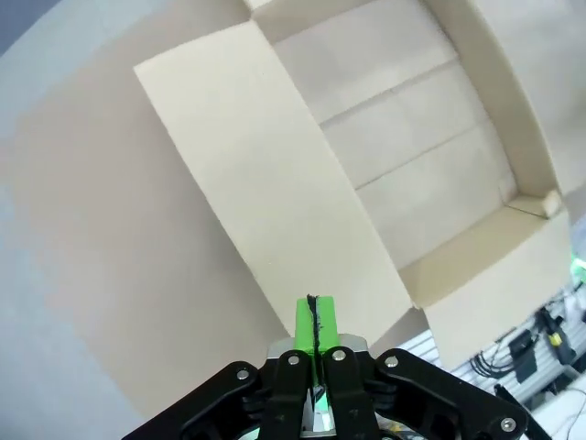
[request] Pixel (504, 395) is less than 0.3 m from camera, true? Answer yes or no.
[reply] no
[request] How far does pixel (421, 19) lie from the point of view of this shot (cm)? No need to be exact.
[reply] 38
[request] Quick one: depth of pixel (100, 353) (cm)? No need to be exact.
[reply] 45
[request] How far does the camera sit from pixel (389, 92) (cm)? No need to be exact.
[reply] 40
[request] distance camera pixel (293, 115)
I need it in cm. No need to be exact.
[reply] 30
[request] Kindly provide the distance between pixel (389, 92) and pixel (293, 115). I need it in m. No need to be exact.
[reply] 0.18
